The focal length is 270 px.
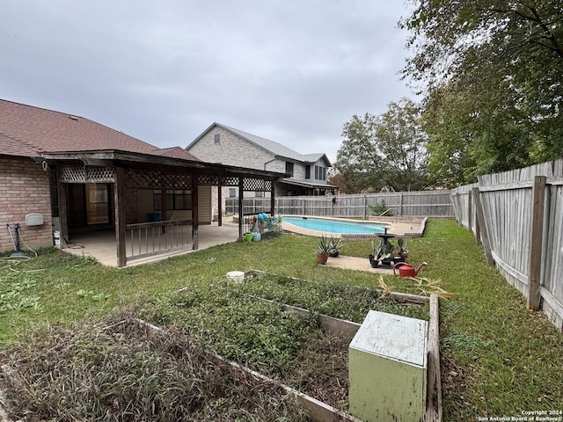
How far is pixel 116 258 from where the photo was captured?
689 centimetres

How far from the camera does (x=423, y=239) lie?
9.27 meters

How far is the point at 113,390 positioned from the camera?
195 centimetres

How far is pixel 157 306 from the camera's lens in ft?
11.1

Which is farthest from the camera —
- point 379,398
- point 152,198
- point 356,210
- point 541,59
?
point 356,210

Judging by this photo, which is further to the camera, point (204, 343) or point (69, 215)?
point (69, 215)

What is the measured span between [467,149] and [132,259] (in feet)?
61.7

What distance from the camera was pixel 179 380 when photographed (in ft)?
6.87

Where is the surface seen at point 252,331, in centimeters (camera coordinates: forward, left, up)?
(282, 30, -123)

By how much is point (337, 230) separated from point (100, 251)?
10.3 meters

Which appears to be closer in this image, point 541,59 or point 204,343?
point 204,343

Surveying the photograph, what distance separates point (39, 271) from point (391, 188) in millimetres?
29143

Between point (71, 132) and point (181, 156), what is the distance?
13.2ft

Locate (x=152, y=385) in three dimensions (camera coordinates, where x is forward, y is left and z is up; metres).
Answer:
(2.01, 0.94, -1.28)

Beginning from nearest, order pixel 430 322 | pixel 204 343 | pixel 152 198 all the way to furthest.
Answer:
pixel 204 343, pixel 430 322, pixel 152 198

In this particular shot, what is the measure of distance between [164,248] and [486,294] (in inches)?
297

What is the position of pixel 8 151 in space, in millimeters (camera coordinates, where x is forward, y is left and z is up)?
(6824, 6783, 1475)

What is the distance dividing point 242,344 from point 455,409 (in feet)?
5.89

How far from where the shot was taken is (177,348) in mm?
2492

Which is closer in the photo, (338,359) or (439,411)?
(439,411)

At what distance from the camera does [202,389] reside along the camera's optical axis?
6.96 ft

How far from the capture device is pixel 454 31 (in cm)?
552

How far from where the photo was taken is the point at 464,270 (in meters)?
5.53
